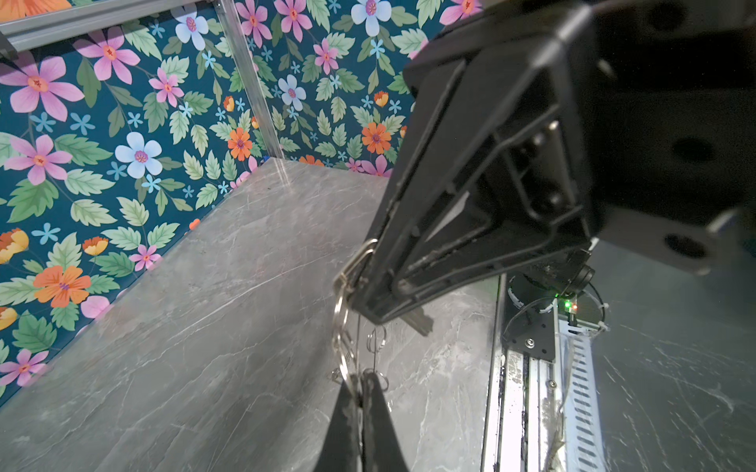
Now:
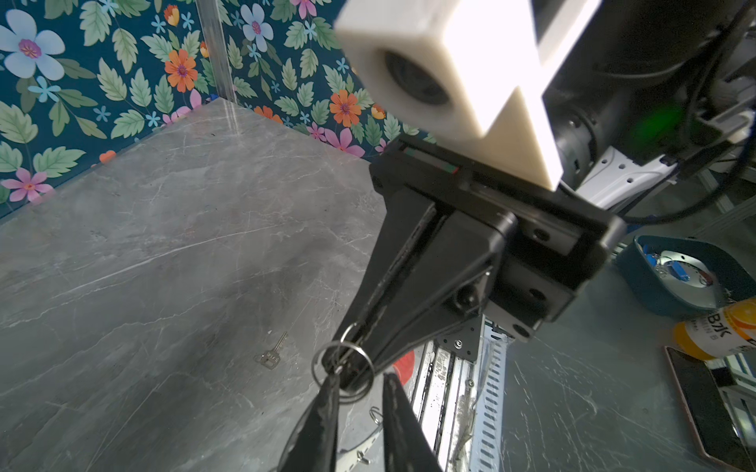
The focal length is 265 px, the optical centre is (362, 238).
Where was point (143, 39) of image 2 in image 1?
[211, 128]
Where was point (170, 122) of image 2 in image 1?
[235, 186]
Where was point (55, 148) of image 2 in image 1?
[160, 225]
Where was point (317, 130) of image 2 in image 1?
[355, 163]
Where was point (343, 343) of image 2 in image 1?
moved
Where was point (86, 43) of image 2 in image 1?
[174, 142]
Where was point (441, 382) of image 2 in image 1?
[517, 386]
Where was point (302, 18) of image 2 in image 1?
[327, 73]
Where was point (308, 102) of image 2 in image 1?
[343, 141]
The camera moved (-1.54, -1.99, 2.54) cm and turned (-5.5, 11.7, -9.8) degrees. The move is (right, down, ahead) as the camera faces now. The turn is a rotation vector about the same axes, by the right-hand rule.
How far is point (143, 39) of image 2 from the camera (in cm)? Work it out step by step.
Match in image 1: (211, 128)
Lens distortion: small, but non-square pixels can throw off triangulation
Depth: about 54.9 cm
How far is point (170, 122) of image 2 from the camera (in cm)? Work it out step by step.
Match in image 1: (235, 186)
Lens distortion: small
Corrected for the turn = (235, 186) rotated by (5.5, -11.7, 9.8) degrees = (171, 121)
Disparity in x = 171 - 170 = 1 px, too small to triangulate
Depth: about 65.0 cm
